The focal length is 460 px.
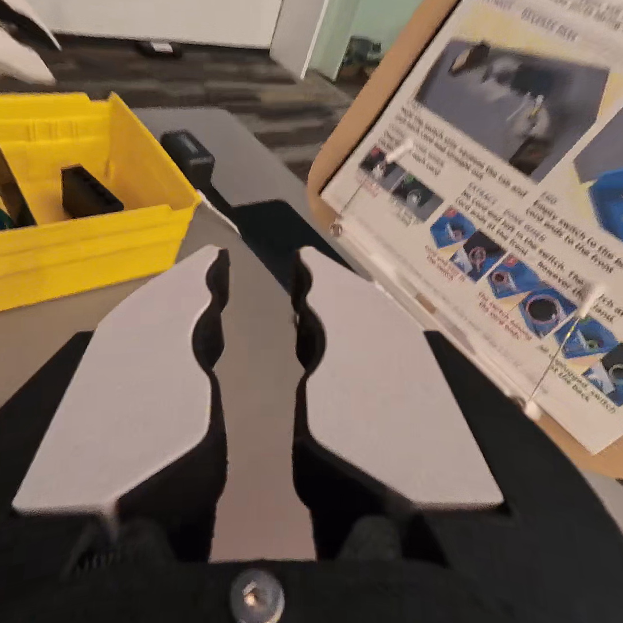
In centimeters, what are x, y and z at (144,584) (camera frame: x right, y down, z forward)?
(-1.9, 3.0, 5.2)

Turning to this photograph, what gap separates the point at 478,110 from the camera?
1.165 feet

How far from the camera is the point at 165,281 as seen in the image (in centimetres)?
10.7

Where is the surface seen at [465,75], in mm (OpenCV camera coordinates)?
(114, -184, 359)

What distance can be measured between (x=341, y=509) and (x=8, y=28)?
0.433 m

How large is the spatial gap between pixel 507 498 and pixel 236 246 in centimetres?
52.1

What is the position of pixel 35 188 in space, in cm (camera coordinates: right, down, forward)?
(-33.0, -14.6, 50.2)

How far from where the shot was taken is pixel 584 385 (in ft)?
1.070

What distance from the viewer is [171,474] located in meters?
0.068

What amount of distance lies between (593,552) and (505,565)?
0.012m

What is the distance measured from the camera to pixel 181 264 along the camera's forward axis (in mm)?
113

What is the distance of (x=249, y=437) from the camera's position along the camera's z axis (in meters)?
0.401

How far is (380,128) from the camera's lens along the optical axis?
39.9cm

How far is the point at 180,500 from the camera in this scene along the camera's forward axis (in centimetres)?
7.1

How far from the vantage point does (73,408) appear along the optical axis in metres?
0.075

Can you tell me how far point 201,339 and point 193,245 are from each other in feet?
1.538
